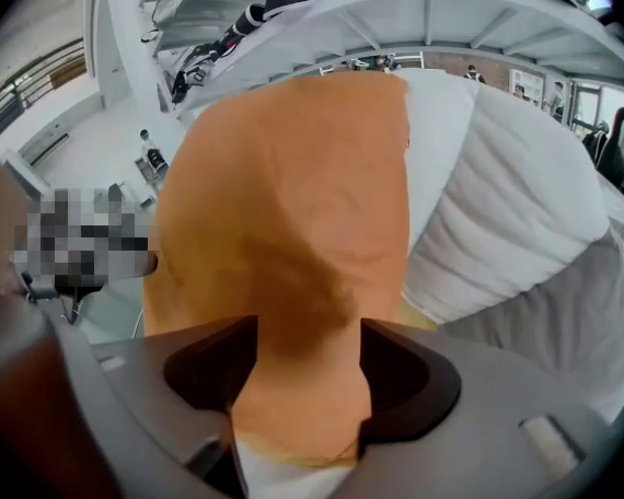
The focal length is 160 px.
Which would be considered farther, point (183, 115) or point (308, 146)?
point (183, 115)

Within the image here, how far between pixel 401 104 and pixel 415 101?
5.5cm

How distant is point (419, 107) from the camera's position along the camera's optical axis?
0.157 m

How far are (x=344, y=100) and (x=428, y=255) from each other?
237 mm

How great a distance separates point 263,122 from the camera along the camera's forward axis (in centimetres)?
12.1

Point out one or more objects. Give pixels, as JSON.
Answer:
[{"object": "pillow", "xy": [284, 224]}, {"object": "quilt", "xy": [504, 224]}]

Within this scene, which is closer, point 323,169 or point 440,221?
point 323,169

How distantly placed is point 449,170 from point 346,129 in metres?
0.160

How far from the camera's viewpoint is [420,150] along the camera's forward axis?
6.62 inches

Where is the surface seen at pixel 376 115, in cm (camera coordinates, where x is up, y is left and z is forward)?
(13.5, -6.6, 13.2)

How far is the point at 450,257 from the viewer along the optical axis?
196 millimetres

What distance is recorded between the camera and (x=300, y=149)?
116 mm

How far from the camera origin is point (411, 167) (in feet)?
0.573

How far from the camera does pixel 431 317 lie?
0.770ft

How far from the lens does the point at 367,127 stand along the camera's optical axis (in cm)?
13.0

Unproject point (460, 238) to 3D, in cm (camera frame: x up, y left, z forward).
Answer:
(1.3, -19.9, 17.9)

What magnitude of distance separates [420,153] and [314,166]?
0.158 m

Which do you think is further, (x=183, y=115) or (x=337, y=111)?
(x=183, y=115)
